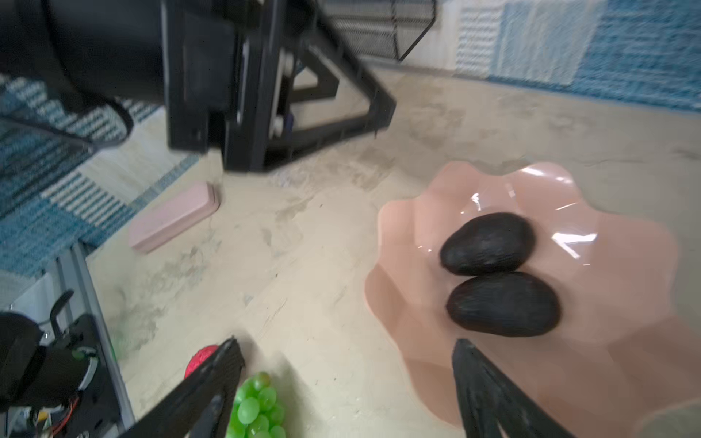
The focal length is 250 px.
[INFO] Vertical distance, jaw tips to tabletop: 19.6cm.
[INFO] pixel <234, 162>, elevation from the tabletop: 24.5cm.
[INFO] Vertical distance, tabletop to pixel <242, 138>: 25.1cm.
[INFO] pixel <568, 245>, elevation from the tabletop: 2.9cm.
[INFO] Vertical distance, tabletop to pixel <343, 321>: 0.0cm.
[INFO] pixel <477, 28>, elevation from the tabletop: 6.4cm.
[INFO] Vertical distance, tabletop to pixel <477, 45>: 3.9cm.
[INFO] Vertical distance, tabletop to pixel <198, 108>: 26.3cm.
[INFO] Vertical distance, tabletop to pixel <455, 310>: 3.9cm.
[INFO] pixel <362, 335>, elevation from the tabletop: 0.0cm.
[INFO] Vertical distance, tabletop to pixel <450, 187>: 5.2cm.
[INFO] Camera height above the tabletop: 29.8cm.
